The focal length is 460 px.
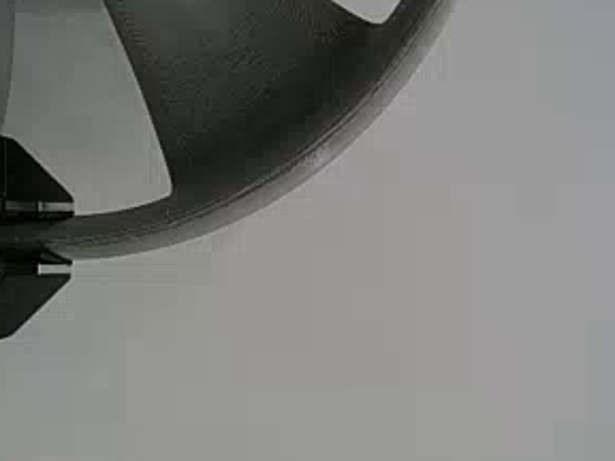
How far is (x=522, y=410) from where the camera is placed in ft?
0.948

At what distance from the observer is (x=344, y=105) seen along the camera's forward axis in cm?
13.7

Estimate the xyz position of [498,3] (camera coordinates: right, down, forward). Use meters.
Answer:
(0.102, -0.122, 0.261)

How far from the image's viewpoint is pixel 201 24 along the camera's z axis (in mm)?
153

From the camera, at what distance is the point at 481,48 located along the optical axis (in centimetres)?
26.2

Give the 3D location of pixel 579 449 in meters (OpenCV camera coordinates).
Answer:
(0.165, 0.134, 0.297)

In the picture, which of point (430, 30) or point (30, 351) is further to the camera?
point (30, 351)

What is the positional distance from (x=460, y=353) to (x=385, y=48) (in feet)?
0.652

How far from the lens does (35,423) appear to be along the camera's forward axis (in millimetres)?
249

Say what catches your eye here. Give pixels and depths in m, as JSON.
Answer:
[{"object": "wheel", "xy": [229, 84], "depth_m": 0.154}]

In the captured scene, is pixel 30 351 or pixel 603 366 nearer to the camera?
pixel 30 351

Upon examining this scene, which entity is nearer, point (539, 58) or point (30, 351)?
point (30, 351)

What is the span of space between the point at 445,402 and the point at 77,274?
0.742 feet

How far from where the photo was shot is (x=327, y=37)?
0.158m

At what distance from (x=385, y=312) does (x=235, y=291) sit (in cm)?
8.7

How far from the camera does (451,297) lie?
0.275 m

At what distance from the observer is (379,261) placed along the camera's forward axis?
0.875 ft

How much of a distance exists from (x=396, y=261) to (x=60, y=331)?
194 millimetres
